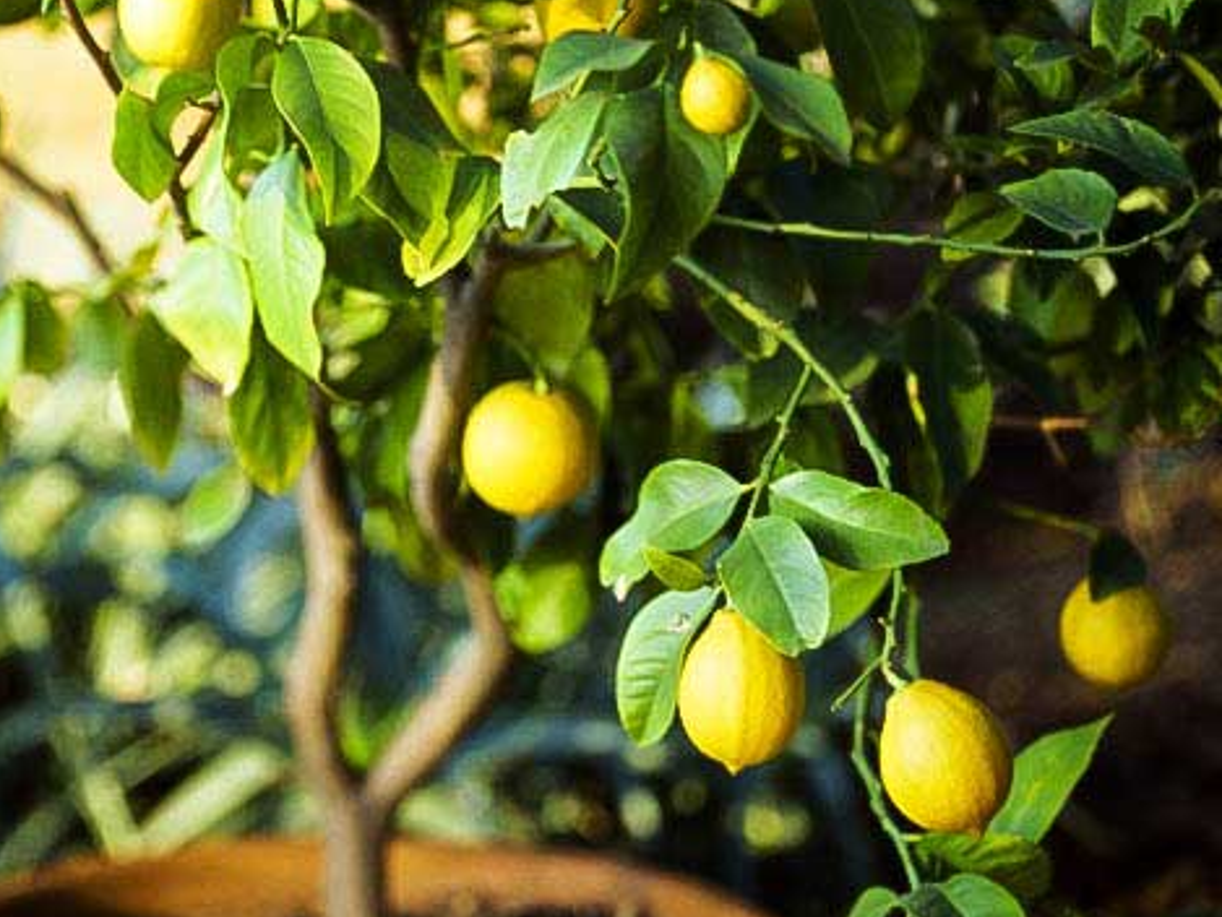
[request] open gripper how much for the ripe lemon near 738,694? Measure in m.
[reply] 0.06
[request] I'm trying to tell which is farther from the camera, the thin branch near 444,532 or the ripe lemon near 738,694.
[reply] thin branch
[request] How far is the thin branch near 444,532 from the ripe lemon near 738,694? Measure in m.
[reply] 0.32
